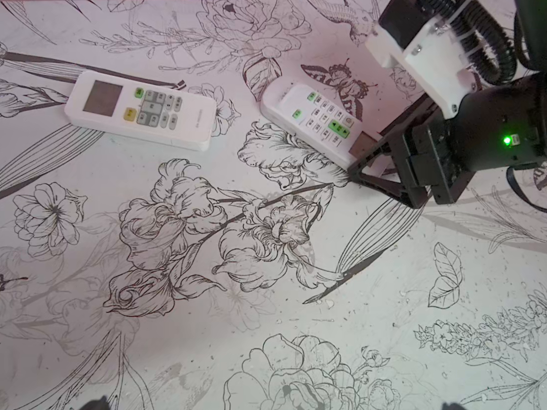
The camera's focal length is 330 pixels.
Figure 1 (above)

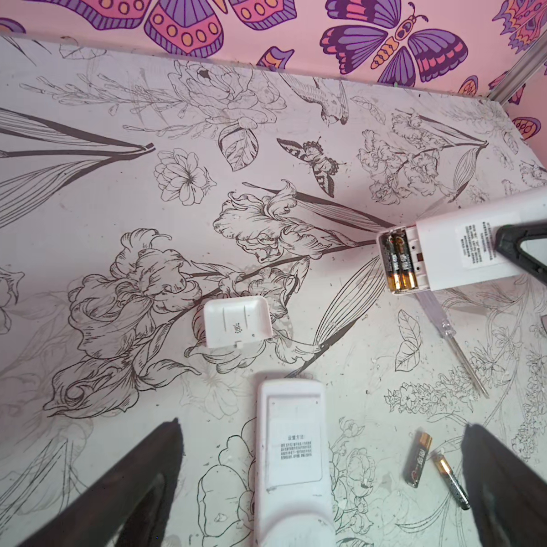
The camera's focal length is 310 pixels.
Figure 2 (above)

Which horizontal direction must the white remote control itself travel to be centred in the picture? left
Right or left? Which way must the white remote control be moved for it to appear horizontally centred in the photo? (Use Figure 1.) right
